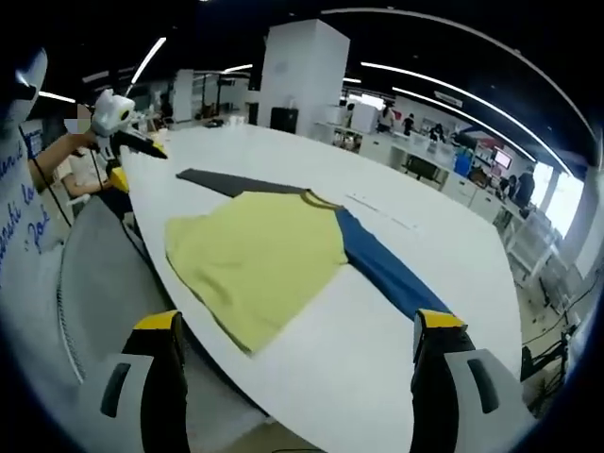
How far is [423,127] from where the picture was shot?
504.4 centimetres

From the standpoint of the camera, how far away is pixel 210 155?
820 mm

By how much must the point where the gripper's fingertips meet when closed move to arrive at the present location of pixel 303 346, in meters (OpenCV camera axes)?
(-0.004, 0.108, 0.111)

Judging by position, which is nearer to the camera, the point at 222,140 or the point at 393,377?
the point at 393,377

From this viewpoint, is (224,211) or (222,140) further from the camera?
(222,140)

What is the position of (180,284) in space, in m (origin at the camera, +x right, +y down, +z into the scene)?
(-0.198, 0.096, 0.286)

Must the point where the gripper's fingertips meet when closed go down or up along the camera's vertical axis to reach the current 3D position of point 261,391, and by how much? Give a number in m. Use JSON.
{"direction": "down", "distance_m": 0.143}

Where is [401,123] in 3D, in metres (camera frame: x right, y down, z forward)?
(3.421, -3.459, 5.330)

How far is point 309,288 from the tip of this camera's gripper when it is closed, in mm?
199

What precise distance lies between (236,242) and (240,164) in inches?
18.30

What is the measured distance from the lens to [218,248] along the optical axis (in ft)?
1.200

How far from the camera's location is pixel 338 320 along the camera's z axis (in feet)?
0.914

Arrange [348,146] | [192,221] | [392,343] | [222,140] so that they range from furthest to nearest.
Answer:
1. [348,146]
2. [222,140]
3. [192,221]
4. [392,343]

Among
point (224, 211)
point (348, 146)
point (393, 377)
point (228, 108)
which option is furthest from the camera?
point (228, 108)

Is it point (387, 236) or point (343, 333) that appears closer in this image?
point (343, 333)

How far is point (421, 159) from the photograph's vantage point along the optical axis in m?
2.647

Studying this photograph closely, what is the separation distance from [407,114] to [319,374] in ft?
24.285

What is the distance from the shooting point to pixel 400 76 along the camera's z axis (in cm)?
426.8

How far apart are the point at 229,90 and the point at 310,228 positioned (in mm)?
7167

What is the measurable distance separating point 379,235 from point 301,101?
112.23 inches

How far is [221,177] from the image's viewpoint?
626mm

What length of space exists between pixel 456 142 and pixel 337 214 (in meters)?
6.301

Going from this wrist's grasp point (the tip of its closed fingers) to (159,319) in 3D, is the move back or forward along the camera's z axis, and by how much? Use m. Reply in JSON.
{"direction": "back", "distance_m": 0.045}

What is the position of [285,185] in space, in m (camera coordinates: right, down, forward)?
(-0.041, -0.135, 0.632)

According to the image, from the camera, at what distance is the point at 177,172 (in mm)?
642

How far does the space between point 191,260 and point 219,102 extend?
711.2 cm

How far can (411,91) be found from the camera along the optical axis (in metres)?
4.516
